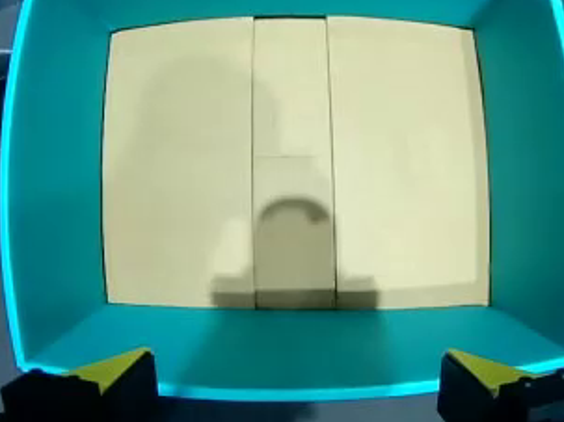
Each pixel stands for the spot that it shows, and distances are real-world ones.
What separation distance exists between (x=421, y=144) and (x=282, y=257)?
0.155m

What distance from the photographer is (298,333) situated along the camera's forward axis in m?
0.275

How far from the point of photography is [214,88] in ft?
1.094

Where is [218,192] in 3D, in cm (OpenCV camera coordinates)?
(-5.4, -1.6, 33.4)

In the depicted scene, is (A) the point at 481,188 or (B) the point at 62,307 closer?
(B) the point at 62,307

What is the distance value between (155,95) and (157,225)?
118 mm

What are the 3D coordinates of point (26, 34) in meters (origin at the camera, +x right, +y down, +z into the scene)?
(-0.179, -0.121, 0.211)

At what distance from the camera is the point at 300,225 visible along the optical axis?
329 mm

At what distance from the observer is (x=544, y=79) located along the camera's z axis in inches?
8.57

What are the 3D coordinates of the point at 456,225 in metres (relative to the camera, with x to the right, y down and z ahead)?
(0.153, 0.013, 0.322)

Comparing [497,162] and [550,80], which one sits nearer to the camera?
[550,80]

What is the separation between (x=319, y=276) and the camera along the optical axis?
327 mm

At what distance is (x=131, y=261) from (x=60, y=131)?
0.133m

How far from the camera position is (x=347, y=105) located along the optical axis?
0.327 m

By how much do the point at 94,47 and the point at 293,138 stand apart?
0.672 ft

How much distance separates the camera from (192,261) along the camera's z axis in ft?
1.099

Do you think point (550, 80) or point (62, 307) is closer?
point (550, 80)

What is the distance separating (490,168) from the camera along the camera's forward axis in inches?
12.44

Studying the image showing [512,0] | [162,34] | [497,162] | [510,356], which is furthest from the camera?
[162,34]

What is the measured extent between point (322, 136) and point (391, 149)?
60mm

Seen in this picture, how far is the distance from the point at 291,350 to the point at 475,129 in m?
0.249

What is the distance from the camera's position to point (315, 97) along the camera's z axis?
329mm

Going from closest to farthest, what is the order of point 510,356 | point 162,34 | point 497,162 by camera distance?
1. point 510,356
2. point 497,162
3. point 162,34
